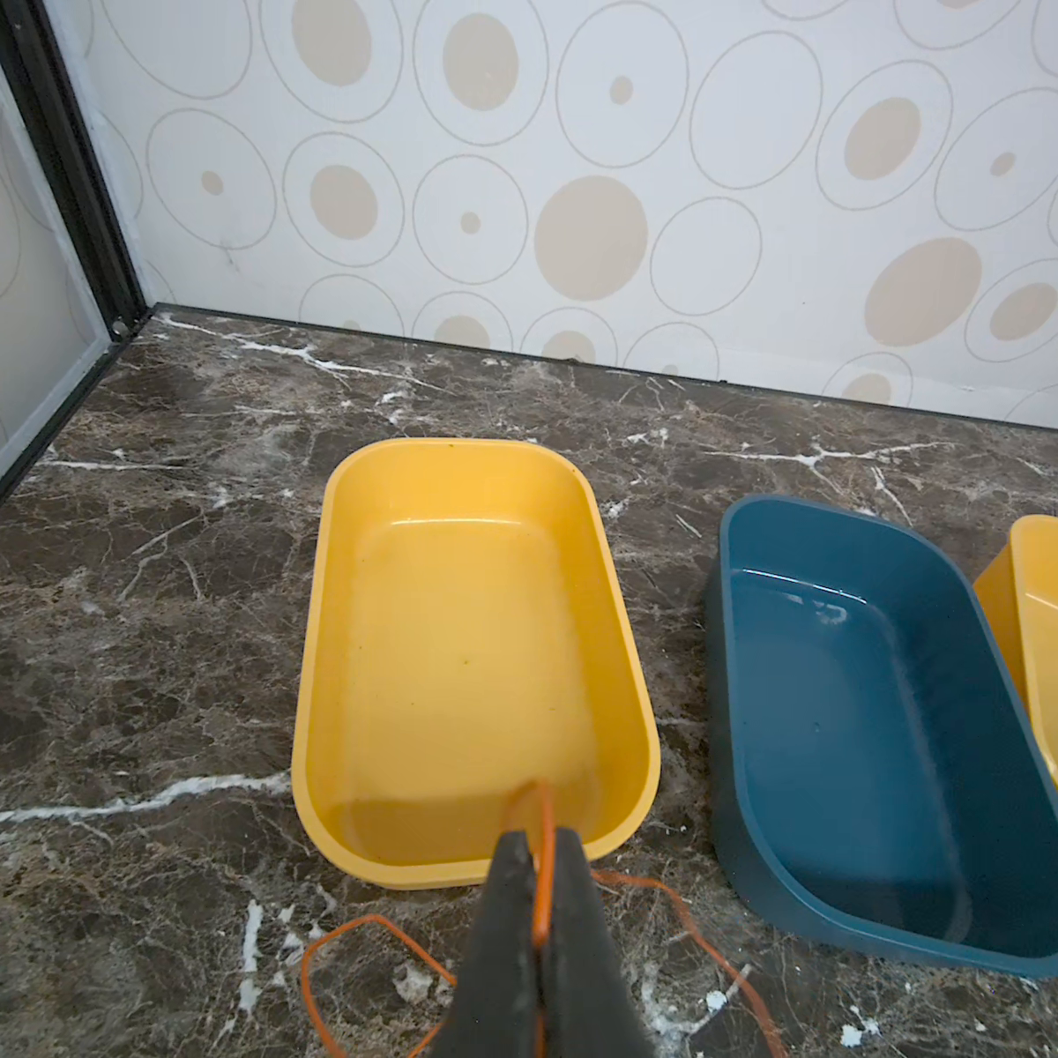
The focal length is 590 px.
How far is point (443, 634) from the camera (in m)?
0.365
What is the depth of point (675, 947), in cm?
28.2
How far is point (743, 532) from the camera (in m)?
0.408
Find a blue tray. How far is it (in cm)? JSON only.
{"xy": [890, 831], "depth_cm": 32.8}
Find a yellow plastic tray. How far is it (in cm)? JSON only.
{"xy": [473, 685], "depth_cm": 34.7}
